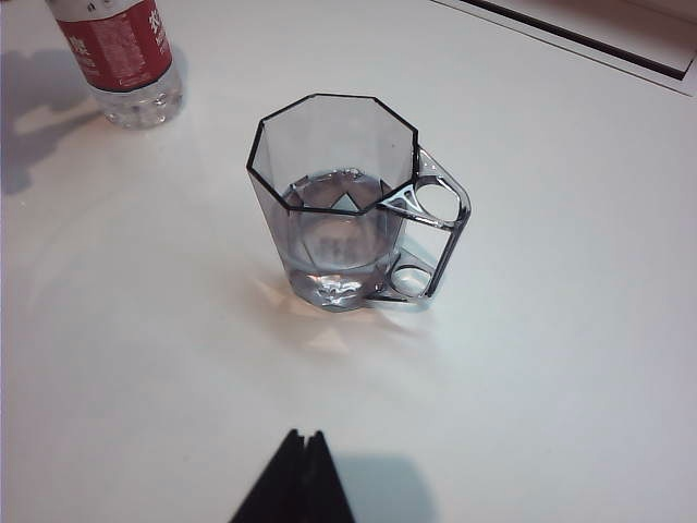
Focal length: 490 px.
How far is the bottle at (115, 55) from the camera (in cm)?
32.7
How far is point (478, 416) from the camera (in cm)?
25.9
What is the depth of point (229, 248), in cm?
31.7
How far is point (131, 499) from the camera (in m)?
0.24
